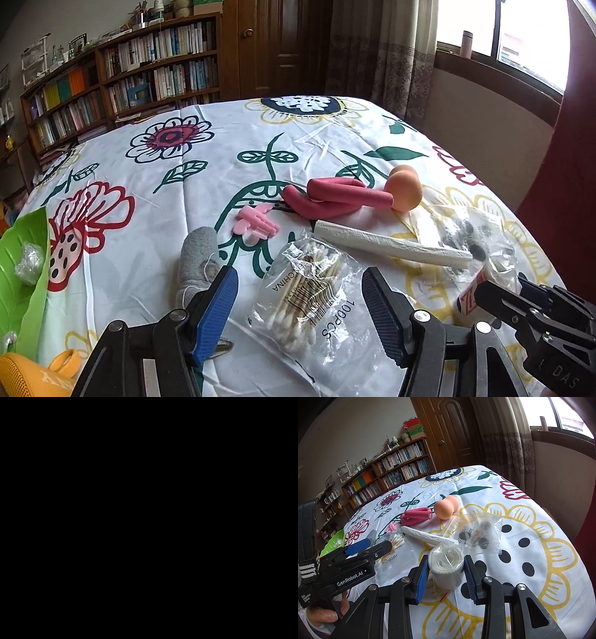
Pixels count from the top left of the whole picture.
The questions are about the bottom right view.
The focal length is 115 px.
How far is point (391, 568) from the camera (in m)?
0.170
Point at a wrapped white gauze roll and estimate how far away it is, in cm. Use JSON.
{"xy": [446, 570], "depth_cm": 9.7}
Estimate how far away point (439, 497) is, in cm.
30.0
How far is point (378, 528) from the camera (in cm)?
27.7
